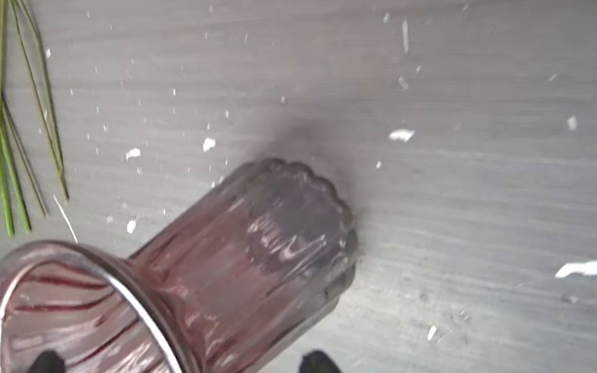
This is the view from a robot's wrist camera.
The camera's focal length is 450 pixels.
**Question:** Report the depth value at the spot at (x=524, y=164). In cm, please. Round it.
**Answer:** 28 centimeters

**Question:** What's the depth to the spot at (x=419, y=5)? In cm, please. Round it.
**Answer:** 28 centimeters

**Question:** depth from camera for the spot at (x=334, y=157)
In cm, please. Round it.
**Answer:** 31 centimeters

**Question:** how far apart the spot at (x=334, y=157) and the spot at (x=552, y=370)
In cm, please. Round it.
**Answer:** 16 centimeters

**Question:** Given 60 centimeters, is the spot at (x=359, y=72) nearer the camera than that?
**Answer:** yes

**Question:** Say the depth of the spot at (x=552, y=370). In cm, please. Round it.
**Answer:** 30 centimeters

